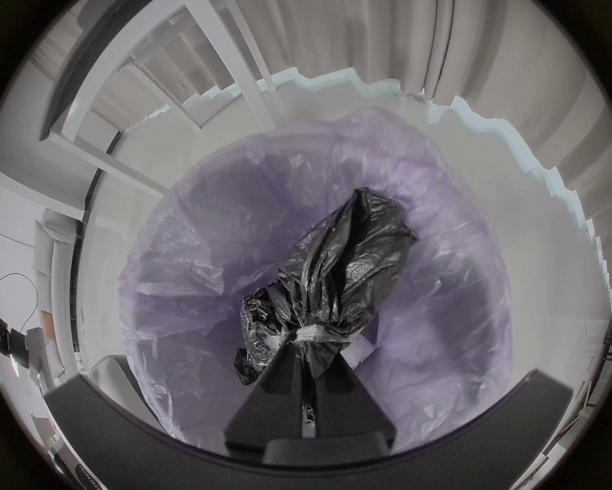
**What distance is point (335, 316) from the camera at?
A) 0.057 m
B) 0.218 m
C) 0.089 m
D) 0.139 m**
C) 0.089 m

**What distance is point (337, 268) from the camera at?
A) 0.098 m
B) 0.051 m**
A) 0.098 m

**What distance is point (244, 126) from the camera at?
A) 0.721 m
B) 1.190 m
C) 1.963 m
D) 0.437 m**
D) 0.437 m

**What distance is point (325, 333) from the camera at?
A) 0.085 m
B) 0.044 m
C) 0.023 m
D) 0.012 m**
A) 0.085 m

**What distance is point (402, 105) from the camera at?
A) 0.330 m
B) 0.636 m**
A) 0.330 m

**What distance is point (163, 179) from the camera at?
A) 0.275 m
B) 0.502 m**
B) 0.502 m

